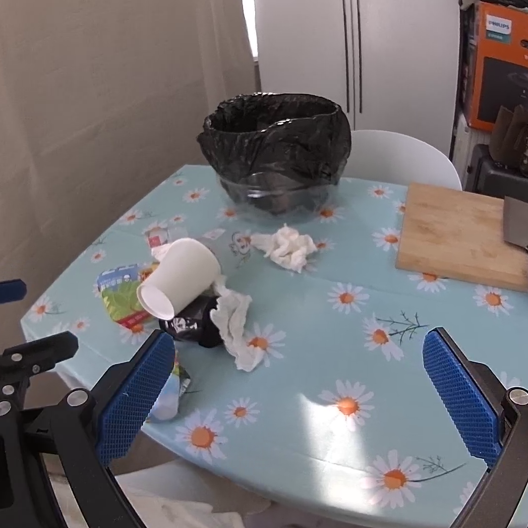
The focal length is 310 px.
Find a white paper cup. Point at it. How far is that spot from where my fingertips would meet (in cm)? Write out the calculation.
Where the fingertips would meet: at (297, 331), depth ≈ 12.9 cm
White paper cup: at (188, 268), depth ≈ 35.0 cm
Forward = object depth − fingertip depth = 35.0 − 12.9 = 22.1 cm
Right of the fingertips ≈ -12.6 cm
Down from the fingertips ≈ -0.9 cm
Distance = √(forward² + right² + down²) = √(22.1² + (-12.6)² + (-0.9)²) = 25.5 cm
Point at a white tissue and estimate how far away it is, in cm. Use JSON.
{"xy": [289, 248], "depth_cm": 46.0}
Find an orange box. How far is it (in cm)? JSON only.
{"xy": [522, 57], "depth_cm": 74.8}
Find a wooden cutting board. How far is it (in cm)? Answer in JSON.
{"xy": [452, 234], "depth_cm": 47.2}
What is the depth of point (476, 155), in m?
1.054
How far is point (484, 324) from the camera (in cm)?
35.3
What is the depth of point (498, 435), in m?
0.057
